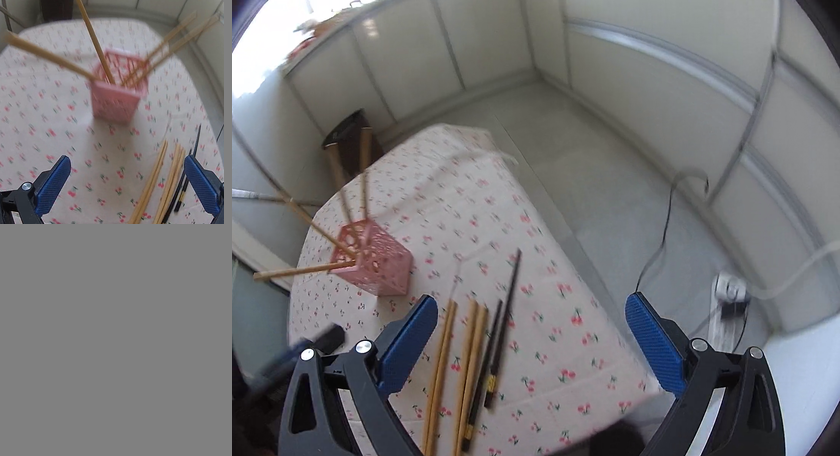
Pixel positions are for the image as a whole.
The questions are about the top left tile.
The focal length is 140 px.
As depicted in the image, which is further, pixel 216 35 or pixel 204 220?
pixel 216 35

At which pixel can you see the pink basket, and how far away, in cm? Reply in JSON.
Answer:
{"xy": [118, 96], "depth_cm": 18.1}

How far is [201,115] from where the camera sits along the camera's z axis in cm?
29.2

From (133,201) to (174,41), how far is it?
1.098 m

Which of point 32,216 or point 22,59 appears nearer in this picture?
point 32,216

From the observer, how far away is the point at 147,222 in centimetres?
17.6

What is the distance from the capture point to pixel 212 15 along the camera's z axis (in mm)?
584

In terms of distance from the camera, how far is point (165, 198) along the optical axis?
195 mm

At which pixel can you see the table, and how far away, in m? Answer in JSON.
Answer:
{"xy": [14, 128], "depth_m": 0.226}

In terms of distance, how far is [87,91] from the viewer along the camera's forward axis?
284mm

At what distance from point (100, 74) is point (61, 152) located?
141mm

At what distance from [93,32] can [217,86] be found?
852 mm

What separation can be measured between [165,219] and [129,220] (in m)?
0.065

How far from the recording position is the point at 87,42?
0.348 m

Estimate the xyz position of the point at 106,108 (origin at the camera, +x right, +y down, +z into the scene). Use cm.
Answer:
(-0.8, -0.5, 22.3)

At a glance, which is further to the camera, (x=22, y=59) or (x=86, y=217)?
(x=22, y=59)

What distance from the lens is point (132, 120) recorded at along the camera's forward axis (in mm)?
263

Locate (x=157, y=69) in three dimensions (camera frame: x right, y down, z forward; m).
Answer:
(0.116, -0.111, 0.341)

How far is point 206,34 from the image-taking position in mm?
690
